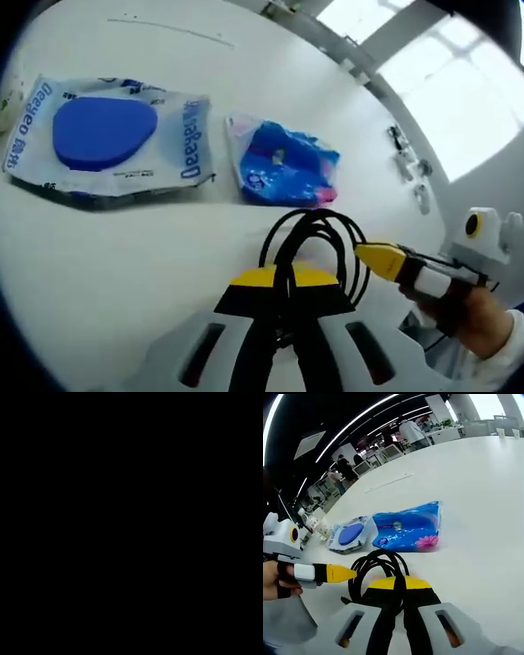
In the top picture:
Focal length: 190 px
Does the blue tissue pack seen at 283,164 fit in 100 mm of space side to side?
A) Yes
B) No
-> A) Yes
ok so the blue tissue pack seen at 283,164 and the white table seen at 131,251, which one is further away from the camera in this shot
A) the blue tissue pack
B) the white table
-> A) the blue tissue pack
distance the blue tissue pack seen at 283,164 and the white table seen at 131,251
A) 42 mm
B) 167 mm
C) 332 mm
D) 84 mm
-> B) 167 mm
